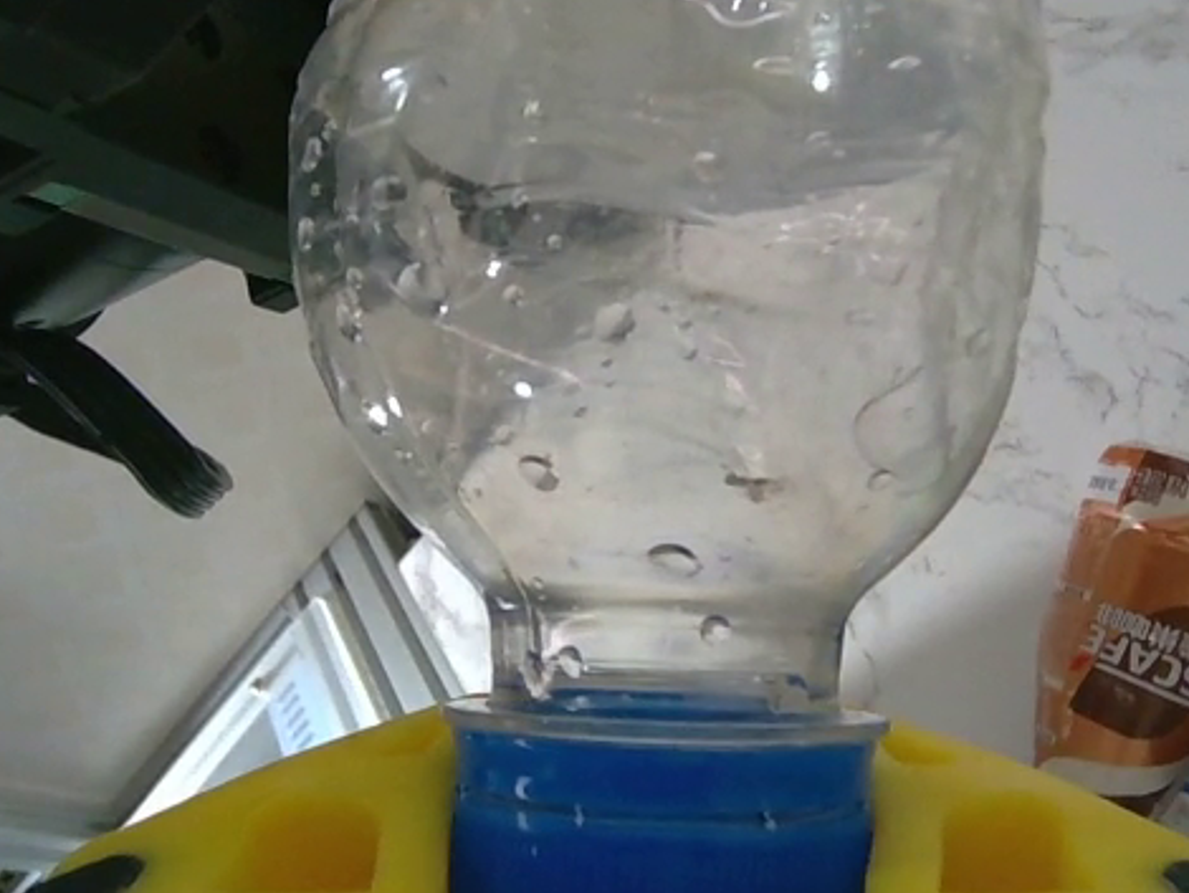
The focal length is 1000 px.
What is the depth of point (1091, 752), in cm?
31.1
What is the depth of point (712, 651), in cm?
7.2
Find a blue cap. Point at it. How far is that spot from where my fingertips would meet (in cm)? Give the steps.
Where the fingertips would meet: at (658, 759), depth ≈ 9.3 cm
Blue cap: at (664, 800), depth ≈ 6.6 cm
Forward = object depth − fingertip depth = 6.6 − 9.3 = -2.7 cm
Right of the fingertips ≈ 0.0 cm
Down from the fingertips ≈ -0.8 cm
Straight-line distance = √(forward² + right² + down²) = √((-2.7)² + 0.0² + (-0.8)²) = 2.8 cm
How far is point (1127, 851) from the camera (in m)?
0.070
